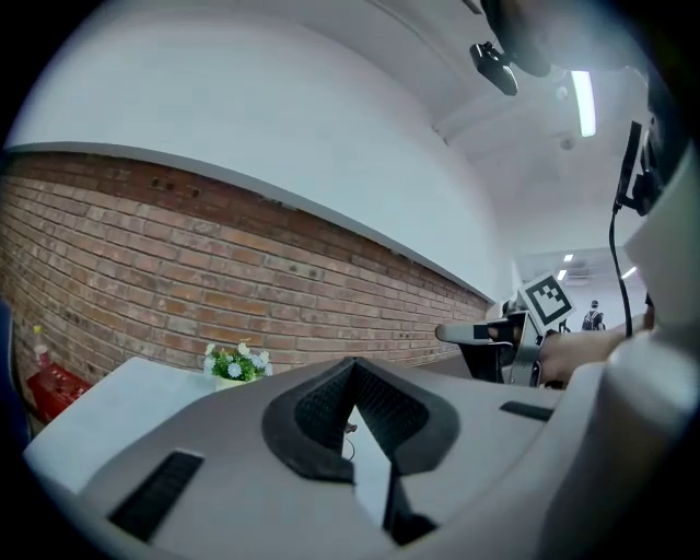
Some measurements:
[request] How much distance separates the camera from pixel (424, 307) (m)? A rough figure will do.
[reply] 1.06 m
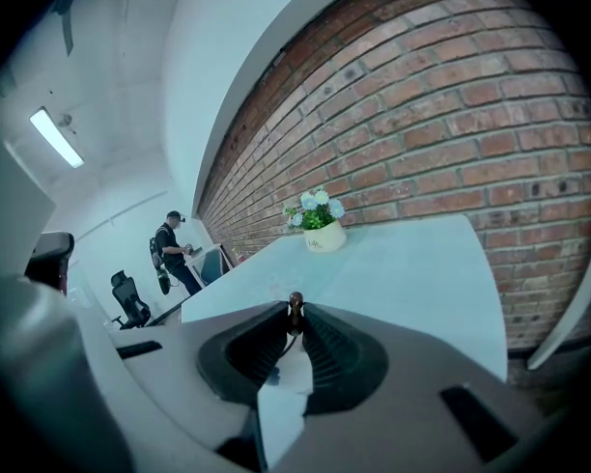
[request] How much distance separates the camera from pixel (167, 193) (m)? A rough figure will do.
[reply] 2.24 m
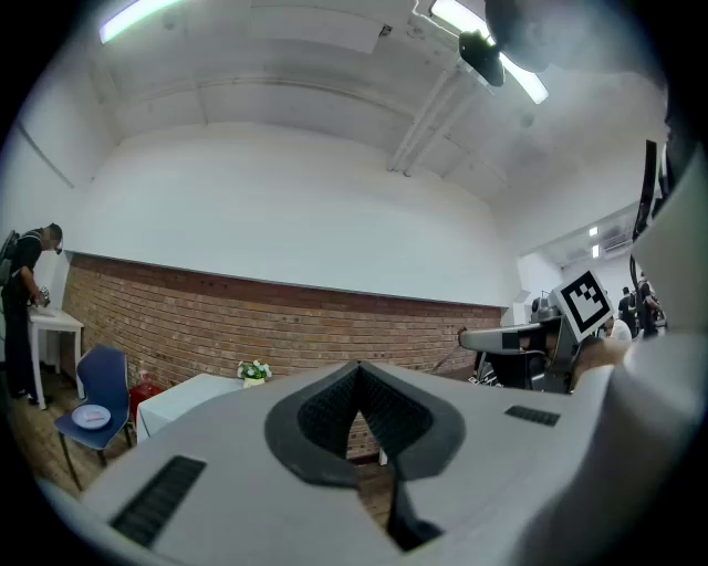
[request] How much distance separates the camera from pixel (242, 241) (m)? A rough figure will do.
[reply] 0.95 m
